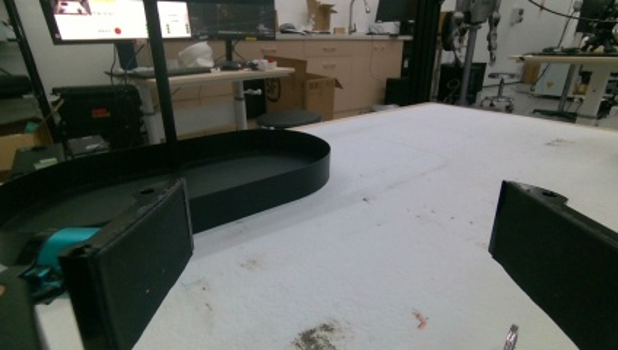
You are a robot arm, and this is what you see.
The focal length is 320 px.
Tell me how far it is between the surface at [85, 102] and the surface at [519, 149]. 2.476 metres
Which one is more in the foreground, the surface at [254, 229] or the surface at [467, 324]? the surface at [467, 324]
The surface at [424, 114] closer than 0.4 metres to the lens? no
closer one? the surface at [480, 99] / the surface at [519, 149] the surface at [519, 149]
